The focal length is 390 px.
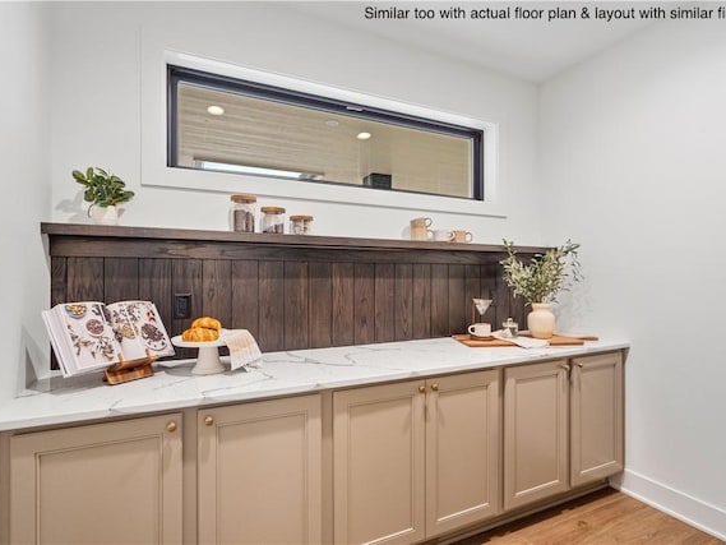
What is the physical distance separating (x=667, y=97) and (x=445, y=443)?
209cm

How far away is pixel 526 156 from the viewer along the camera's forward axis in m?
2.70

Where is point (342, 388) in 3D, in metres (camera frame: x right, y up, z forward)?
(-0.08, -0.43, 1.45)

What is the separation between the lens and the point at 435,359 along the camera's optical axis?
1768 mm

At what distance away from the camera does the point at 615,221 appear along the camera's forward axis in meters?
2.25

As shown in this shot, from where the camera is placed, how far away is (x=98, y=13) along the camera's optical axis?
1666 mm

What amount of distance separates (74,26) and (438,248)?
190 cm

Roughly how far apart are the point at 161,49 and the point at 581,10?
82.1 inches

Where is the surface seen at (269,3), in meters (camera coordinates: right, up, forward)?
(-0.46, 1.34, 1.94)

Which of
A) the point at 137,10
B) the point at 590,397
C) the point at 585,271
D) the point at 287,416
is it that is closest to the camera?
the point at 287,416

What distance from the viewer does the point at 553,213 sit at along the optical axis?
8.66 ft

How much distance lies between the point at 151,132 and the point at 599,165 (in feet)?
8.04

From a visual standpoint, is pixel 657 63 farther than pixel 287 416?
Yes

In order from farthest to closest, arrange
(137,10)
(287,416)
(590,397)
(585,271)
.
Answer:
(585,271)
(590,397)
(137,10)
(287,416)

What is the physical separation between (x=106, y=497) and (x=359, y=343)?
123 centimetres

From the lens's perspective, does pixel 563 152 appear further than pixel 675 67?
Yes

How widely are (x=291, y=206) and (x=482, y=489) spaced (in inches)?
63.5

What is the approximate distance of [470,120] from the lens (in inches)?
98.9

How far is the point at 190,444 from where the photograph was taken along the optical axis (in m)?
1.25

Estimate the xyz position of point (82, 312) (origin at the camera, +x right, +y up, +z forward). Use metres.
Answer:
(-0.97, -0.14, 1.36)

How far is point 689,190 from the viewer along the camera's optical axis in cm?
191

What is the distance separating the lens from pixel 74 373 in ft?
4.05

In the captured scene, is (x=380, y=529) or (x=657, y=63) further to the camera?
(x=657, y=63)
